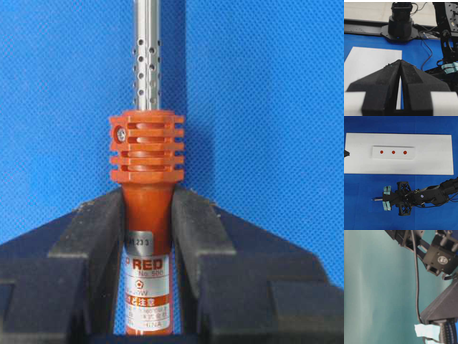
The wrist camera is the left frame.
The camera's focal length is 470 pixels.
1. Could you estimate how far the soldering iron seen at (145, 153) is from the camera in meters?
0.146 m
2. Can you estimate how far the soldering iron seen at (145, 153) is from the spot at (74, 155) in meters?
0.026 m
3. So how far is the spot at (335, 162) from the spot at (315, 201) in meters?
0.014 m
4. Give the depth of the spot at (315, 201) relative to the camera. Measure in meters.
0.157 m
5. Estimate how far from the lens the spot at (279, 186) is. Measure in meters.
0.156 m
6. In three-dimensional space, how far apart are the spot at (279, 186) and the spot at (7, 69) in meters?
0.097 m
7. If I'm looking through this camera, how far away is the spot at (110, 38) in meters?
0.150 m
